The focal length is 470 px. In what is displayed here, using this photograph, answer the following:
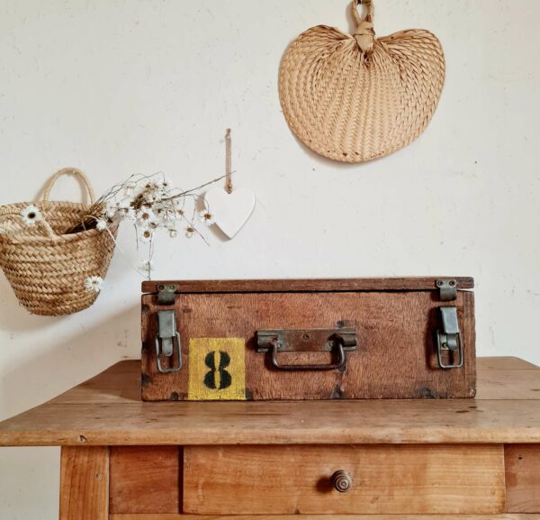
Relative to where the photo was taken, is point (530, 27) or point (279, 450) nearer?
point (279, 450)

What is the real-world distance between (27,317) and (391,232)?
1.15 meters

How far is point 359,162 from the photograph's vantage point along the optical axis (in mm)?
1438

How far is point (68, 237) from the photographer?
1142 mm

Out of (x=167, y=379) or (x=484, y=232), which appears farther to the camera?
(x=484, y=232)

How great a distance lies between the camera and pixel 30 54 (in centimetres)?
146

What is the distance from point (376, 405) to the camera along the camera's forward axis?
886mm

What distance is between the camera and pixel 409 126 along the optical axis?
141 cm

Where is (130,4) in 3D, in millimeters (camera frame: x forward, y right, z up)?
(1455, -430, 788)

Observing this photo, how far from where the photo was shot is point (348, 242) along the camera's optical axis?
4.71 ft

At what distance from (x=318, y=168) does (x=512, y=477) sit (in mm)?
956

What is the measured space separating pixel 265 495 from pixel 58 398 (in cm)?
48

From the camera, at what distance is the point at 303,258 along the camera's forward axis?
4.71 feet

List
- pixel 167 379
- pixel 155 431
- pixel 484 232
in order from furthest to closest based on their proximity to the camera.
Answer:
pixel 484 232 → pixel 167 379 → pixel 155 431

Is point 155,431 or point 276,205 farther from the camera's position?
point 276,205

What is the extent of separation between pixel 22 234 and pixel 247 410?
0.78 m

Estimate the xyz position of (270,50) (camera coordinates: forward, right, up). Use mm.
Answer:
(1444, 1, 642)

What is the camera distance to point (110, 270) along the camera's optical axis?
144cm

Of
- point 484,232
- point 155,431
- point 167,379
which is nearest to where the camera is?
point 155,431

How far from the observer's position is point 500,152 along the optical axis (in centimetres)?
143

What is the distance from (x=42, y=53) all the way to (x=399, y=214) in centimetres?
121

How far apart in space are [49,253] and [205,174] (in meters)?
0.52

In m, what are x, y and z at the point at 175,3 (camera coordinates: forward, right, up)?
(1.45, -0.29, 0.79)
